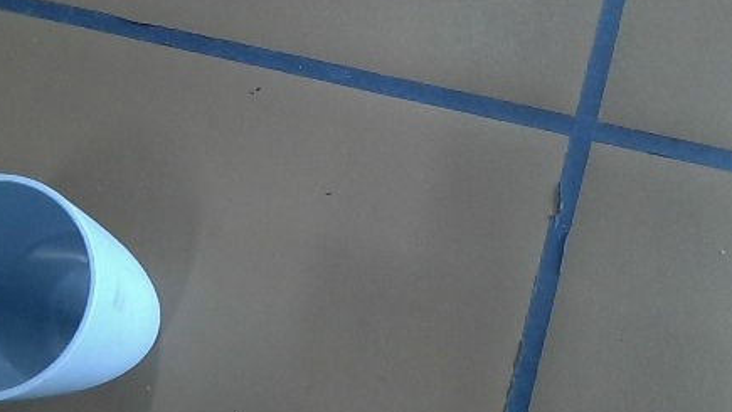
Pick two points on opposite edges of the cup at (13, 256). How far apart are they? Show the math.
Actual size ≈ 8.0 cm
Edges: (4, 174), (29, 398)
Size in pixels = √((29 − 4)² + (398 − 174)²) = 225 px
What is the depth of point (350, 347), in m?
0.360
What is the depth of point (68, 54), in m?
0.399
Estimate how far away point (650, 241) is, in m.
0.358
